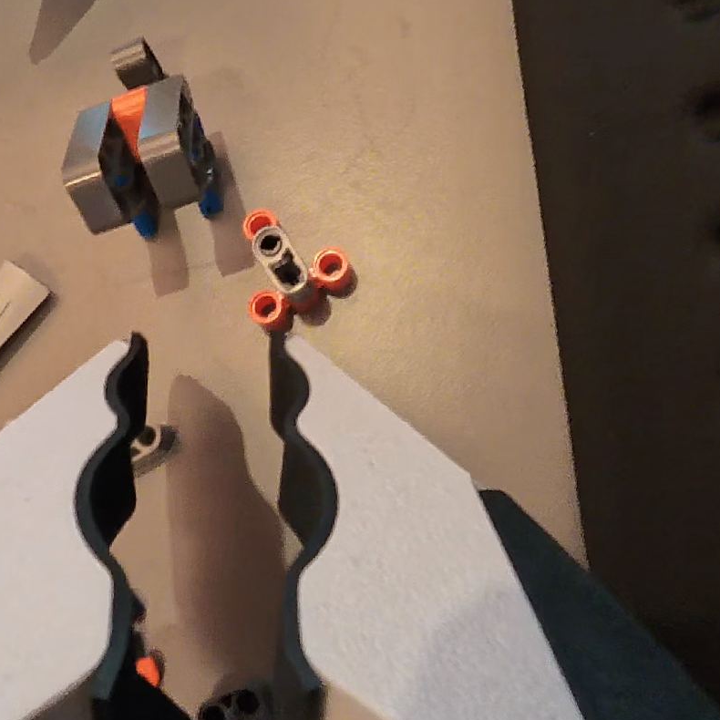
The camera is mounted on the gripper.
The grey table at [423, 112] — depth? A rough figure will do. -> About 0.17 metres
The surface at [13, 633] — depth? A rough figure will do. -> About 0.07 metres
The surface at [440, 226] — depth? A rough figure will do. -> About 0.16 metres
